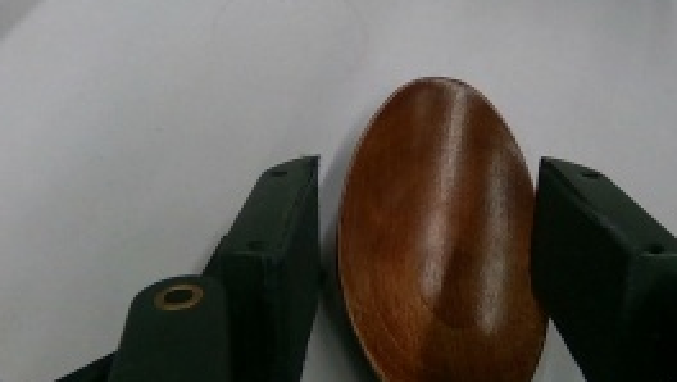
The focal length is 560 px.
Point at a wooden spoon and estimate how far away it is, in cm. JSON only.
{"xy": [437, 198], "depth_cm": 9.8}
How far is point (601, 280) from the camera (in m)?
0.068
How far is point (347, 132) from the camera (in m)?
0.132
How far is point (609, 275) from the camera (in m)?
0.066
